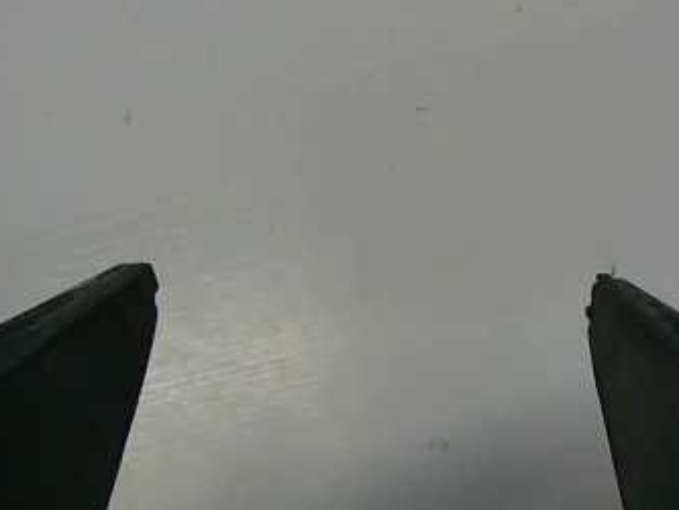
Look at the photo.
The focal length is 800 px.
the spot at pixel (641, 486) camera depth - 115mm.
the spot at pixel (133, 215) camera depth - 378mm.
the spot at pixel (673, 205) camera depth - 384mm.
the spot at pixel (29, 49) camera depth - 393mm.
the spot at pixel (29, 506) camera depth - 107mm.
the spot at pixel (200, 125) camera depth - 388mm.
